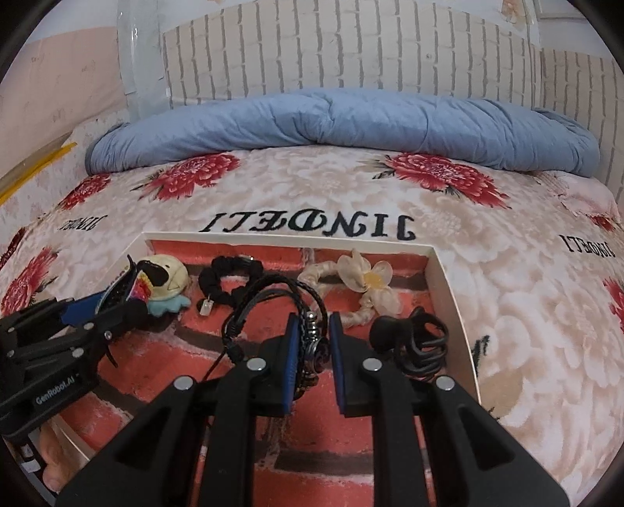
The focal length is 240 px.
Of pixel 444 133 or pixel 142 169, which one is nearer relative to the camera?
pixel 444 133

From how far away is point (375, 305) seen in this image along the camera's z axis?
0.182 m

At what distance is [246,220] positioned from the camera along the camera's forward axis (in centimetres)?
30.8

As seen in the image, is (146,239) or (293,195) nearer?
(146,239)

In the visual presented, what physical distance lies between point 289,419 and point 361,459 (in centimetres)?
5.3

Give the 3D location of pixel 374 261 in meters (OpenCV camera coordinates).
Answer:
(0.057, 0.005, 0.221)

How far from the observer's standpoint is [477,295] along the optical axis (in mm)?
195

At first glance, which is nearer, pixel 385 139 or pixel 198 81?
pixel 385 139

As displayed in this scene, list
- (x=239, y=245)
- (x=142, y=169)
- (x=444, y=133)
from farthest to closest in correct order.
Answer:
(x=142, y=169)
(x=444, y=133)
(x=239, y=245)

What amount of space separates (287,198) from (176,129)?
1.715ft

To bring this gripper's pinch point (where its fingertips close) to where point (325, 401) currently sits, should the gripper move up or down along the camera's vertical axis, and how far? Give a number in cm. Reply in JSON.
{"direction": "down", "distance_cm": 5.9}

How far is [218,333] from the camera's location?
0.178 meters

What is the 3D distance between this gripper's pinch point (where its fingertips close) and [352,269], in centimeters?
7.3

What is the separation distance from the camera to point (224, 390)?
0.200 ft

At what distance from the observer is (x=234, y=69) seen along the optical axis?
2.492 feet

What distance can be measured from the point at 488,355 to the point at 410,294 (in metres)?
0.093

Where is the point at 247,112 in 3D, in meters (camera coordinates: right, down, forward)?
(-0.173, -0.381, 0.541)

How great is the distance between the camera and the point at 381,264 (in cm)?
21.7

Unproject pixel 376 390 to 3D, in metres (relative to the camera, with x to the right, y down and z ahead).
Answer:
(0.020, 0.043, 0.066)

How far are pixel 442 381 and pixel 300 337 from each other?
6.7 cm

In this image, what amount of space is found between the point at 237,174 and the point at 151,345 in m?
0.369

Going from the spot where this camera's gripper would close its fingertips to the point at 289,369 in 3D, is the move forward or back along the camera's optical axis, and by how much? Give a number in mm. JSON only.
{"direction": "back", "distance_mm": 52}

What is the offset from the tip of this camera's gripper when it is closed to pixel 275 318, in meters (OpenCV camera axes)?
(-0.032, 0.014, 0.061)

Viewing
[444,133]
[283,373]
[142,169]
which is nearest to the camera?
[283,373]

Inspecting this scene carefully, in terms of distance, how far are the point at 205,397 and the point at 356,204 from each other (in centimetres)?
30.3

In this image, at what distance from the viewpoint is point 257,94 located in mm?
840

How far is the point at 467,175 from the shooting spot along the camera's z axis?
0.428 meters
